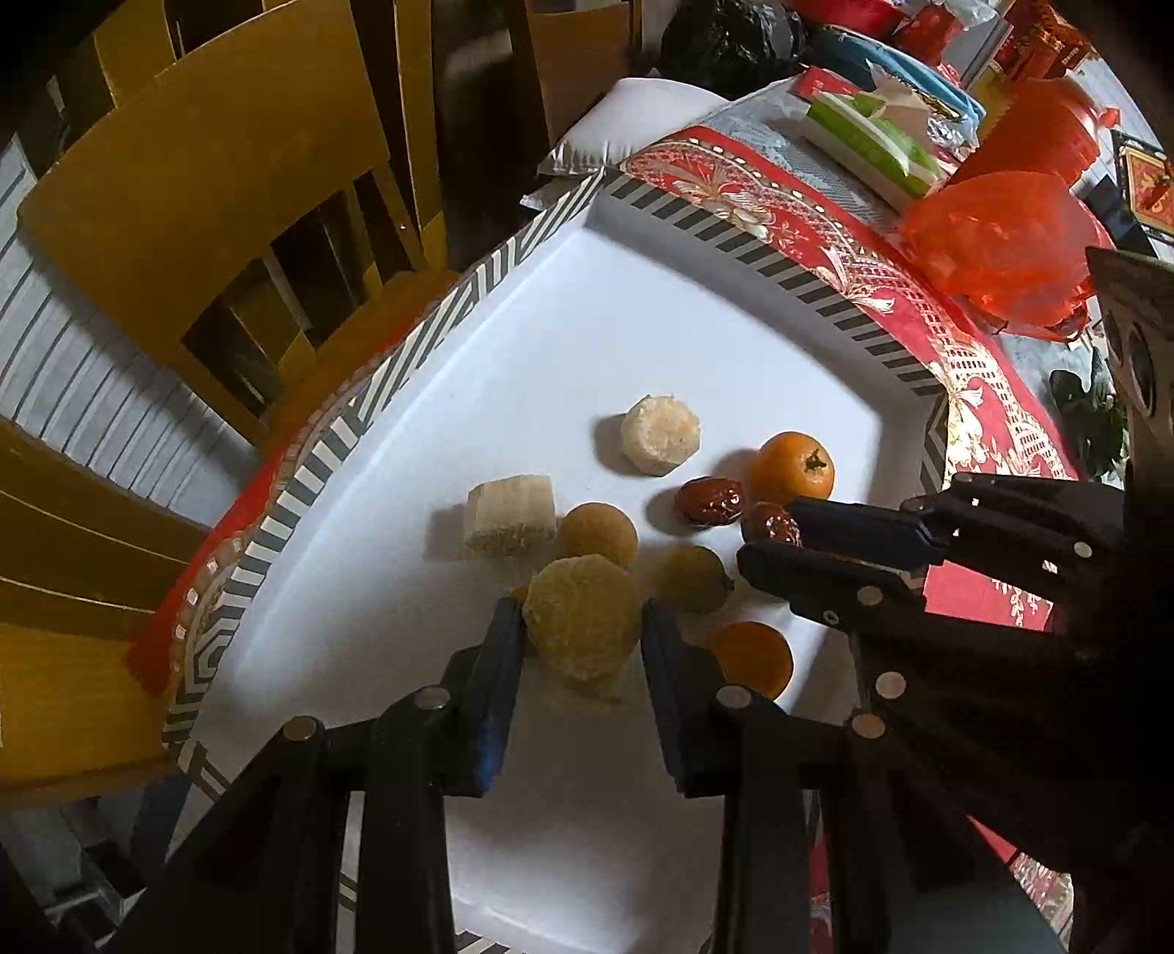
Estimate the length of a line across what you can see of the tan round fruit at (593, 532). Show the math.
Real size ≈ 2.7 cm
Edges: (558, 527), (637, 539)
Apparent size = √((637 - 558)² + (539 - 527)²) = 80 px
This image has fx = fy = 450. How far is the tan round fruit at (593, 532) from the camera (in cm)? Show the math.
Distance = focal length · real size / apparent size = 450 · 2.7 / 80 = 15.2 cm
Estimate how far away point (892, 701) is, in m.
0.067
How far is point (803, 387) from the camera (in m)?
0.205
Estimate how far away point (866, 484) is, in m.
0.195
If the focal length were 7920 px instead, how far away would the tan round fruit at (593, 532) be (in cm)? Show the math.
Distance = focal length · real size / apparent size = 7920 · 2.7 / 80 = 267.3 cm
